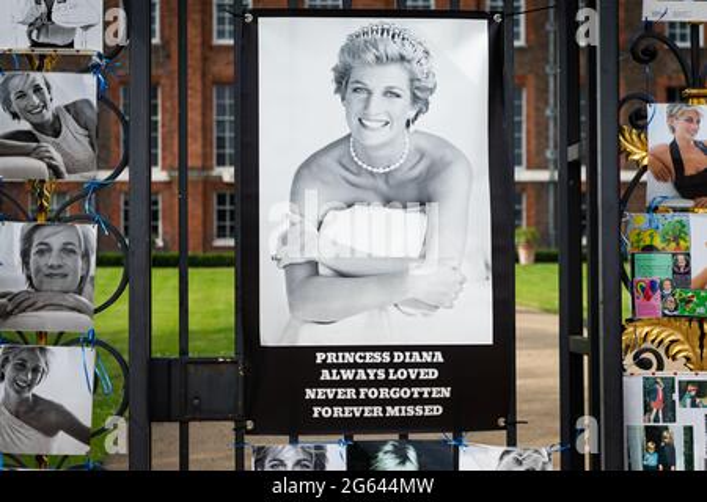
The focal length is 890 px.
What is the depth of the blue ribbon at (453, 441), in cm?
263.5
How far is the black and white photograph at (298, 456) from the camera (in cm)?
259.4
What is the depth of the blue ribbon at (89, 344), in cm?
255.0
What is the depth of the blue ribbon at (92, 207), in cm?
258.1
